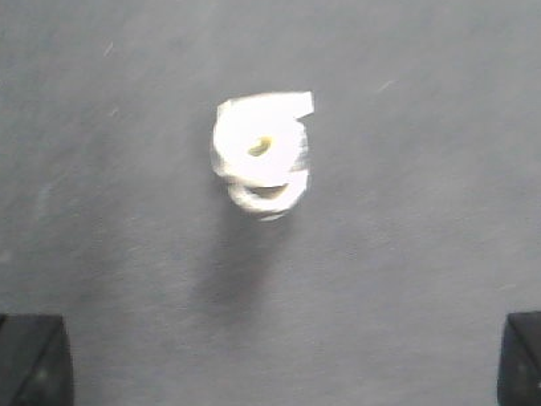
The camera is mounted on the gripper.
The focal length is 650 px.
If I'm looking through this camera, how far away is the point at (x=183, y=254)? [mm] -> About 365mm
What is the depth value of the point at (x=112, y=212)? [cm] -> About 37.3cm
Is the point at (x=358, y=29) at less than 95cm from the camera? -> Yes
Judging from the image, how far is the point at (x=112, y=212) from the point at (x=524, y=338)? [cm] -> About 30.2cm
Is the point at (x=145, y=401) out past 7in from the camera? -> Yes
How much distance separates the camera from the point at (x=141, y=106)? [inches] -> About 15.2in
